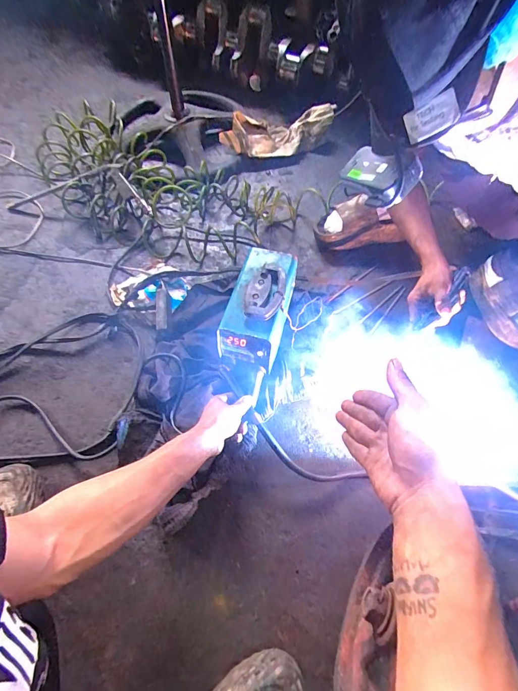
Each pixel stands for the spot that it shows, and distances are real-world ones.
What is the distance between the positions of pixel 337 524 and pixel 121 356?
54.1 cm

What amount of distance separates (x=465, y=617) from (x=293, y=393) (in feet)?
1.65

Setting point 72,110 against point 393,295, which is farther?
point 72,110

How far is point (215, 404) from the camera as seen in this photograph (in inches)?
22.12

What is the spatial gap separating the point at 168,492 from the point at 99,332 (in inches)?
18.13

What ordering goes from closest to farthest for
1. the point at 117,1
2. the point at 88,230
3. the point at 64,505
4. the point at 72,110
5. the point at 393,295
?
the point at 64,505
the point at 393,295
the point at 88,230
the point at 117,1
the point at 72,110

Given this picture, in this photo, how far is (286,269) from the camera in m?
0.67

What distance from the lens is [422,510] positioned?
0.25 meters

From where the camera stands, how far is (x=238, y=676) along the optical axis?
0.48 meters

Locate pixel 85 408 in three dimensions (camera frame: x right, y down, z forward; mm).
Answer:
(-350, 128, 699)

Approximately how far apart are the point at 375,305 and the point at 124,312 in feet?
1.92

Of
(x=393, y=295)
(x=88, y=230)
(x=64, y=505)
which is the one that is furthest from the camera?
(x=88, y=230)

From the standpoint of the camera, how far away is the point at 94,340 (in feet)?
2.51

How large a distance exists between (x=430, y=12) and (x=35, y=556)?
0.58 metres

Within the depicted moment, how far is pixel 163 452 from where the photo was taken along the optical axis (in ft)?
1.52

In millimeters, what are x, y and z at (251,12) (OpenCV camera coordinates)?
(-23, -989, 1032)

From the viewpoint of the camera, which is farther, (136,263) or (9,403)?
(136,263)

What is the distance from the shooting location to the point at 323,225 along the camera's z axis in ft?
2.95

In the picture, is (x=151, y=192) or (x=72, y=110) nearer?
(x=151, y=192)

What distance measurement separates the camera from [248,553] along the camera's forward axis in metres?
0.57

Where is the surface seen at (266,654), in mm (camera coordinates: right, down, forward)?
(11, 446, 501)

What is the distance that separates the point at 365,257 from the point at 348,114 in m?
0.50

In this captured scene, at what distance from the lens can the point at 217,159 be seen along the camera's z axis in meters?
1.04
